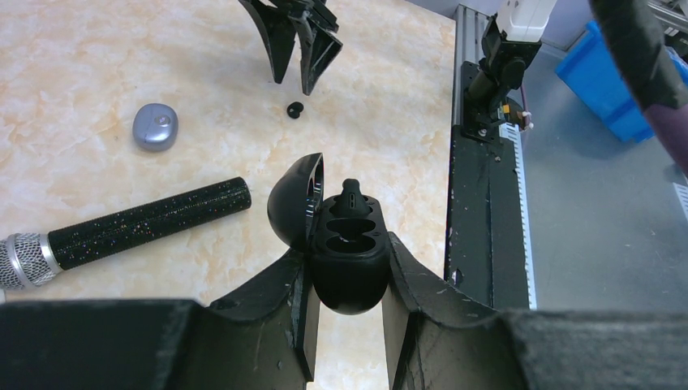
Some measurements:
[request] Compare point (457, 297) with point (340, 325): which one is closer to the camera?
[reply] point (457, 297)
[request] Does point (61, 167) fall at a range of less than 20 cm from the camera? Reply YES or NO.
[reply] NO
[request] Measure the straight-line distance from point (16, 96) to point (627, 281). In cm, please. No need to be exact. Digits only.
[reply] 86
[request] Who is nearer to the camera, point (232, 310) or point (16, 96)?
[reply] point (232, 310)
[request] Between point (61, 167) and point (457, 297), what's the distance (cm)? No need to be exact. Digits only.
[reply] 47
[request] Between point (270, 337) and point (627, 281), which is further from where the shot was taken?
[reply] point (627, 281)
[request] Point (340, 325) and point (270, 337): distance (cm)? No need to be exact. Digits only.
[reply] 35
